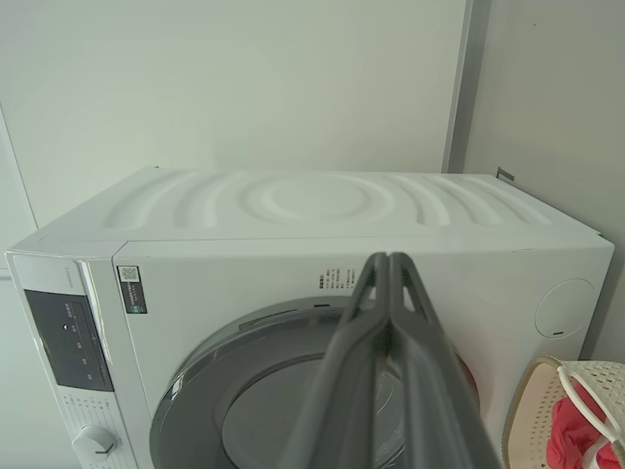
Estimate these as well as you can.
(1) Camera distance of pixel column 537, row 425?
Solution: 20.3 inches
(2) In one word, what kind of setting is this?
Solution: Indoors
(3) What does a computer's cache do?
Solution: It keeps frequently used data close at hand so it can be fetched faster.
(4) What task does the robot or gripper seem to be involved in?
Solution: Doing laundry
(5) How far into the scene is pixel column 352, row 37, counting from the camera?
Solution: 37.7 inches
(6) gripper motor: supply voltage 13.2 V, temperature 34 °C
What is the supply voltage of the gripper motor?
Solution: The gripper motor's supply voltage is 13.2 V.
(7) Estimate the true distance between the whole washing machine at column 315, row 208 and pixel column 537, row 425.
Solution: 19.9 inches
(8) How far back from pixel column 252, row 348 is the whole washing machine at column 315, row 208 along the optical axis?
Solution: 5.9 inches
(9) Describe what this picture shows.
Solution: A closed gripper points toward a white front-loading appliance with a dark round door, and a cream-coloured basket holding something red sits at the lower right.
